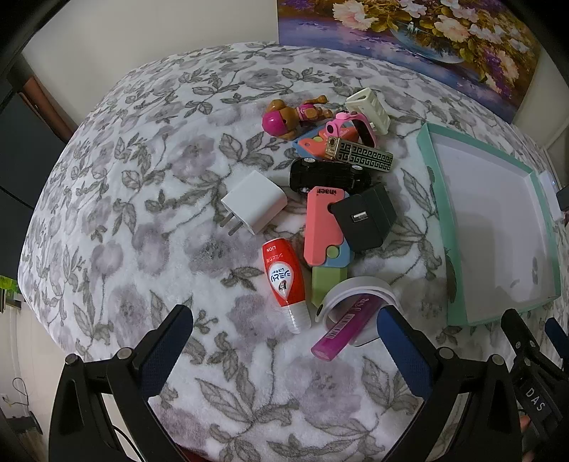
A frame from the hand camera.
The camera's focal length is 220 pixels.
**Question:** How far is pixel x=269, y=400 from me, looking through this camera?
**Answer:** Approx. 149 mm

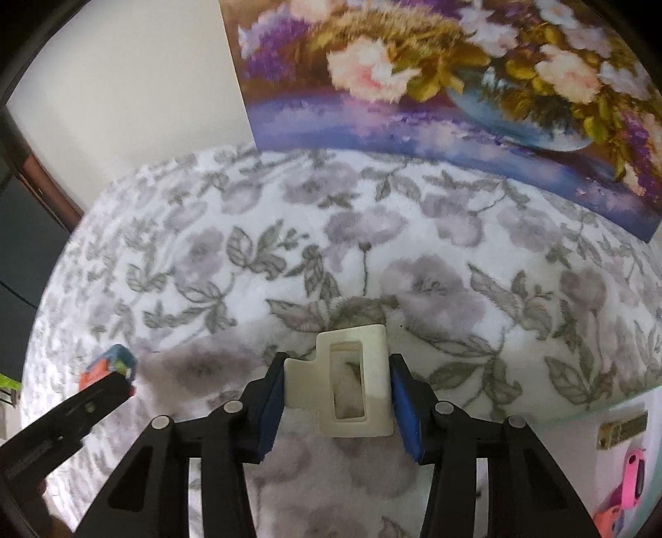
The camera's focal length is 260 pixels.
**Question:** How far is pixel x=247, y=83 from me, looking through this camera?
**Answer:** Approx. 201 mm

